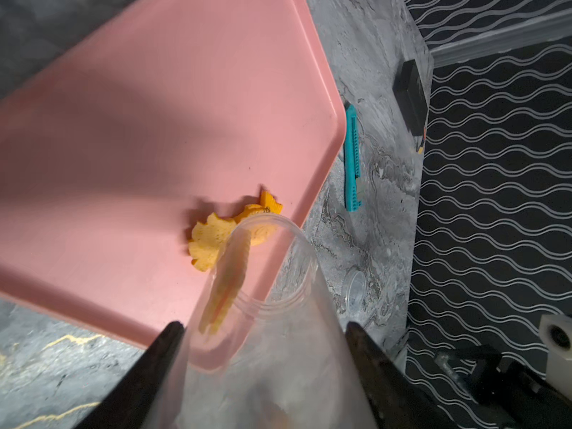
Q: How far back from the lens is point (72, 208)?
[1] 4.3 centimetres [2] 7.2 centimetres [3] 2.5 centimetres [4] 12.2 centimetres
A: 4
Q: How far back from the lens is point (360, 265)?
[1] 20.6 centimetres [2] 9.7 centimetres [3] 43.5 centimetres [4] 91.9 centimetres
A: 3
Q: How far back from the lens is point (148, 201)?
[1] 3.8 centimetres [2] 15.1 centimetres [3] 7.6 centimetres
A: 2
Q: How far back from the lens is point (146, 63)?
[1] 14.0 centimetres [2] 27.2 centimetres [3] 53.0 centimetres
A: 1
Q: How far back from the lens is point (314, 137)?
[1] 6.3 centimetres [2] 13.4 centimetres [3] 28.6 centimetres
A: 3
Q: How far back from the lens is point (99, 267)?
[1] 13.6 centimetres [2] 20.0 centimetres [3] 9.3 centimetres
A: 1
